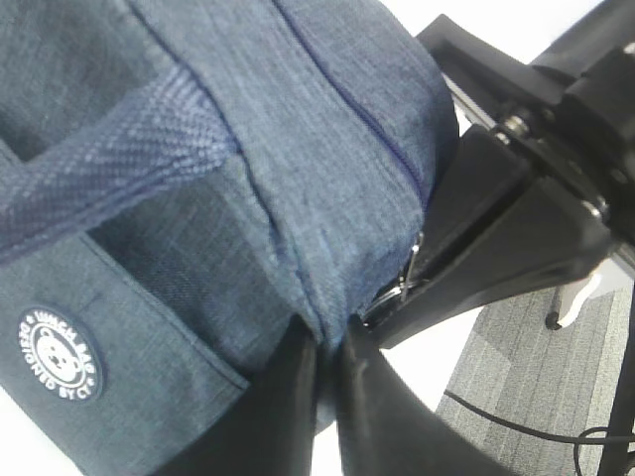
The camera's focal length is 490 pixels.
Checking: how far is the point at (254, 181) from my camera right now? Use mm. 103
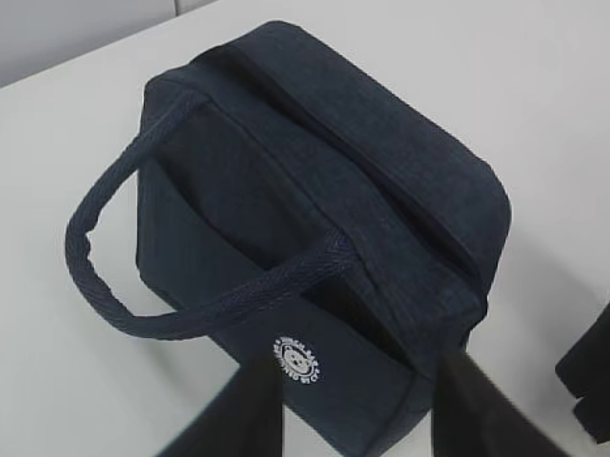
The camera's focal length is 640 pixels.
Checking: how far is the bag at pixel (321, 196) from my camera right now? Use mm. 312
